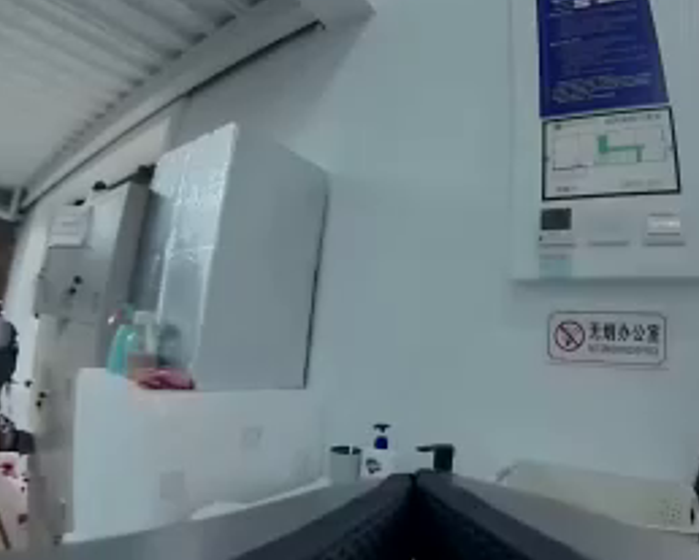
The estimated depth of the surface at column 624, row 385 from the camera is 706 mm.
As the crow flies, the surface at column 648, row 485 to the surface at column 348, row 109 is 1384 mm.
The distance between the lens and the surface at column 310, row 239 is 1249 mm.
